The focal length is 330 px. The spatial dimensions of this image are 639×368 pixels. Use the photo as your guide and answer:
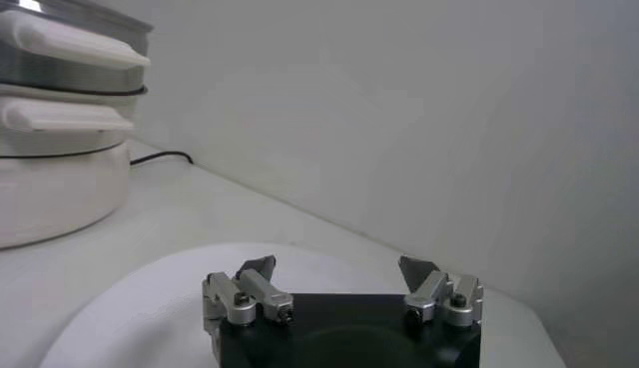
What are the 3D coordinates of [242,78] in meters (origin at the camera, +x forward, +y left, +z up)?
(0.575, 0.143, 0.188)

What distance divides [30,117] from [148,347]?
0.185 m

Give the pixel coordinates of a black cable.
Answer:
(166, 153)

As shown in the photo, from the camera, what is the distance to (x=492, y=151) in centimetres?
46.5

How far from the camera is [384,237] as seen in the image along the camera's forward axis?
545 mm

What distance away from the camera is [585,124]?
16.62 inches

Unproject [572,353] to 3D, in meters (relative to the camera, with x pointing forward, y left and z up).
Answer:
(0.487, -0.375, -0.252)

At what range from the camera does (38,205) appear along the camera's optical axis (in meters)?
0.289

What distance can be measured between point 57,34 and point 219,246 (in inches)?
8.64

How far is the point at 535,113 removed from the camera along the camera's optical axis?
43.8 cm

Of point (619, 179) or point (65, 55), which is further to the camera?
point (619, 179)

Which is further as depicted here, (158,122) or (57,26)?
(158,122)

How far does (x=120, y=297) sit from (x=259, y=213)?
10.96 inches

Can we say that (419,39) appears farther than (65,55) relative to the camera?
Yes

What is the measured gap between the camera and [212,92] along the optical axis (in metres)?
0.601

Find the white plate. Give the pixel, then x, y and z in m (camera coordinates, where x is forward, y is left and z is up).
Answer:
[150,299], at (0.261, 0.139, -0.092)

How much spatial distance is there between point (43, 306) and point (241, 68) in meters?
0.444

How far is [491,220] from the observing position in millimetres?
485

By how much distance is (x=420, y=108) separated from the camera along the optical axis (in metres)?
0.485
